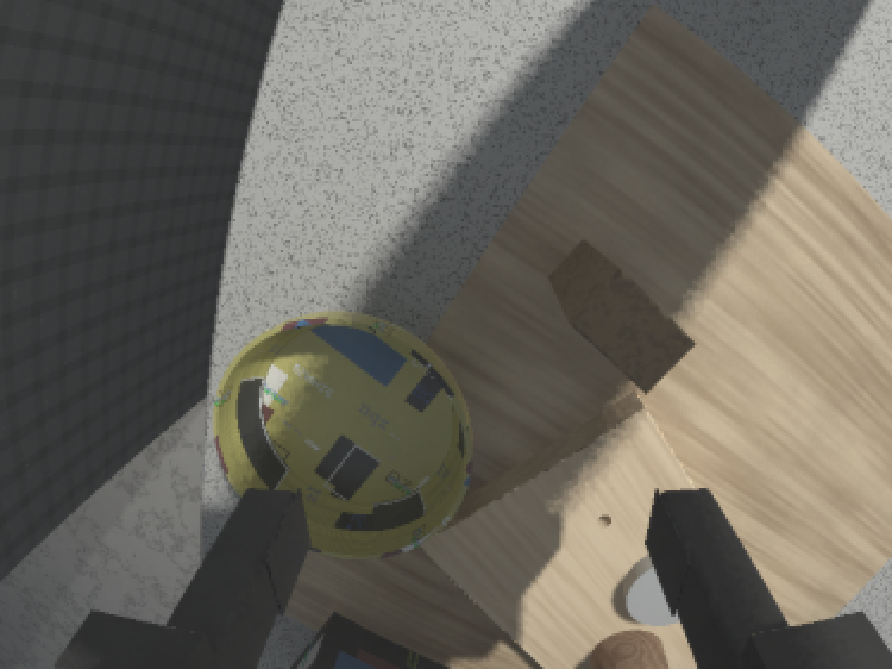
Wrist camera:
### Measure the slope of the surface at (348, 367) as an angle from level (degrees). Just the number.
0

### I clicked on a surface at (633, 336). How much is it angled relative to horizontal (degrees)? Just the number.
0

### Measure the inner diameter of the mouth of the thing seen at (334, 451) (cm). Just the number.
8.5

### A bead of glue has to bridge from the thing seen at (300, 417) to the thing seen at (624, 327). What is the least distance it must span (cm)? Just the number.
4.1

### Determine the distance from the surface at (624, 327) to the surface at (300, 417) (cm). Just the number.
12.7

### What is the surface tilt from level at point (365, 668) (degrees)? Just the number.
90

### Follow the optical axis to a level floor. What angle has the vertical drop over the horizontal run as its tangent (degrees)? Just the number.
73

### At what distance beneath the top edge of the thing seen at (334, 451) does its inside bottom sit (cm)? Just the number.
2.6

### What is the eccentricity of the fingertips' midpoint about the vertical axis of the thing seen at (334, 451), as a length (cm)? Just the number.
4.8

